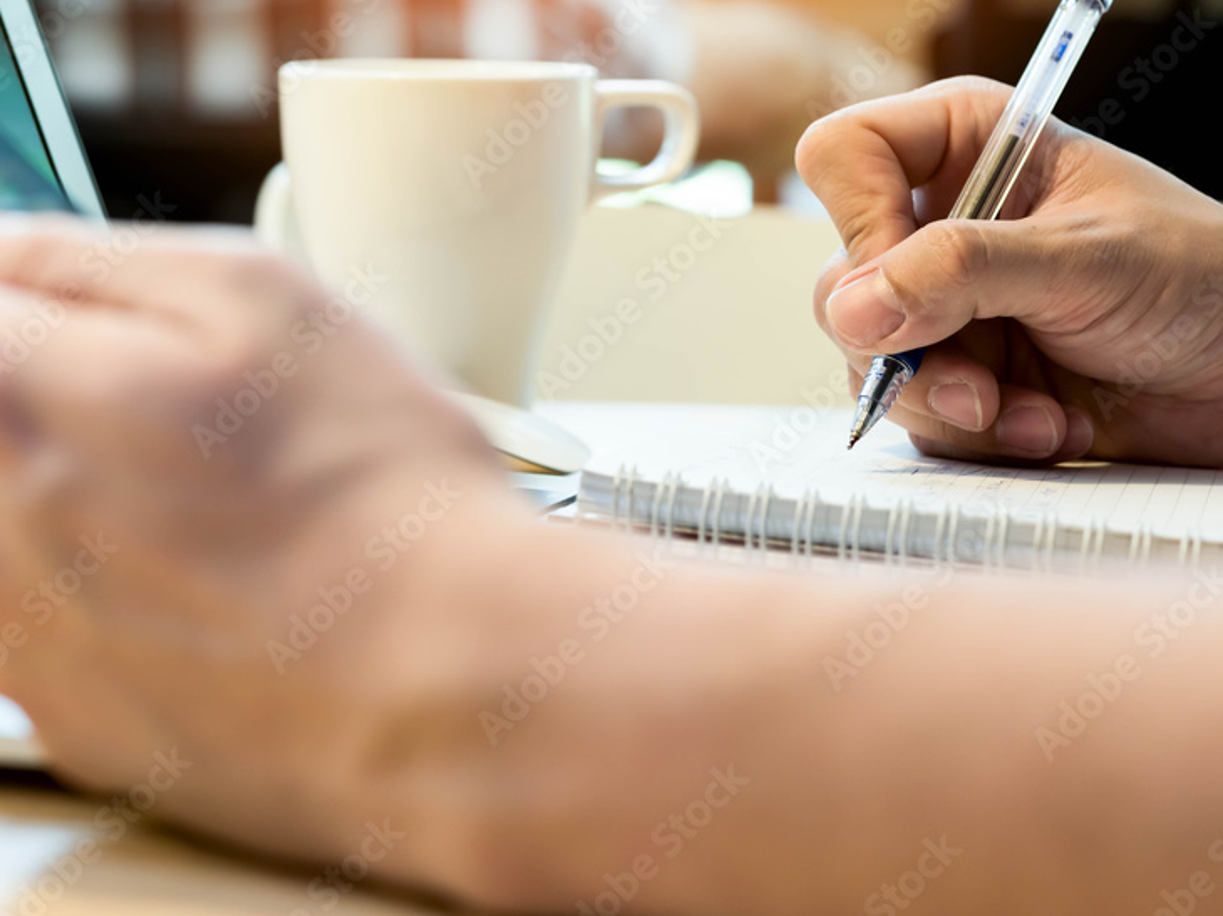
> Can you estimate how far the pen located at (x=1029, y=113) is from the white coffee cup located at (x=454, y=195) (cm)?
Approx. 14.6 cm.
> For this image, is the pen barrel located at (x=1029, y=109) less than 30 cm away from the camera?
No.
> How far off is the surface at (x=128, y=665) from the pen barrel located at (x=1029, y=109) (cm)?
Approx. 31.3 cm.
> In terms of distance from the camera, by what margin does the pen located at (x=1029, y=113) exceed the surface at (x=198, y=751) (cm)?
Approx. 22.0 cm.
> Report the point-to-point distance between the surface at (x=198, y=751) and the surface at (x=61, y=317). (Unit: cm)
Approx. 7.0 cm.
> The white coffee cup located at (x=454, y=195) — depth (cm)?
Approx. 61.3 cm.
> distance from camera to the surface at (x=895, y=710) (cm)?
Approx. 34.9 cm.
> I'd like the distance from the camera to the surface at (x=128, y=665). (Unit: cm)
Approx. 36.1 cm.
